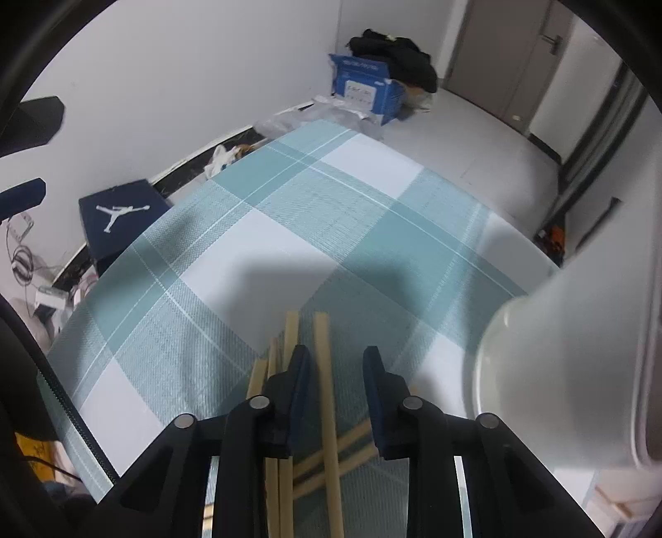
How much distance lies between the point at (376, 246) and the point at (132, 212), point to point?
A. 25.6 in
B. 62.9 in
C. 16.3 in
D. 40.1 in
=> A.
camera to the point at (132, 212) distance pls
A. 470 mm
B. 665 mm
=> A.
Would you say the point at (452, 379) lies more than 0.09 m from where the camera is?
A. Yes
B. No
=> A.
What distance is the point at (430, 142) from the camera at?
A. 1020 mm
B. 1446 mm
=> A.
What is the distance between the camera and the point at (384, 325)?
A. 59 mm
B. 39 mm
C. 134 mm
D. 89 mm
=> C.
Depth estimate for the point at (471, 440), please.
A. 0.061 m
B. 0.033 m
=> A.
